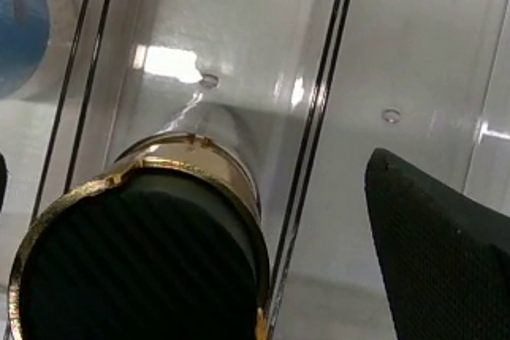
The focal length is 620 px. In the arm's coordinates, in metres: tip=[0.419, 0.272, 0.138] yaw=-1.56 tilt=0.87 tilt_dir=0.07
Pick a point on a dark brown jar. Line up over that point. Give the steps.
Dark brown jar: at (141, 306)
Going straight down, the gripper lands at: (182, 161)
Gap right in the image ≈ 0.000 m
Gap up in the image ≈ -0.016 m
Image right, in the arm's axes = (cos(yaw), sin(yaw)) = (cos(-1.56), sin(-1.56)) = (0.011, -1.000)
Image up, in the arm's axes = (-sin(yaw), cos(yaw)) = (1.000, 0.011)
Move = gap right · image right + gap up · image up = 0.000 · (0.011, -1.000) + (-0.016) · (1.000, 0.011) = (-0.016, 0.000) m
Target = tip + move = (0.419, 0.272) + (-0.016, 0.000) = (0.403, 0.272) m
Length of the move = √((-0.016)² + 0.000²) = 0.016 m
Already lined up (within 0.02 m)? 0.016 < 0.02, so yes
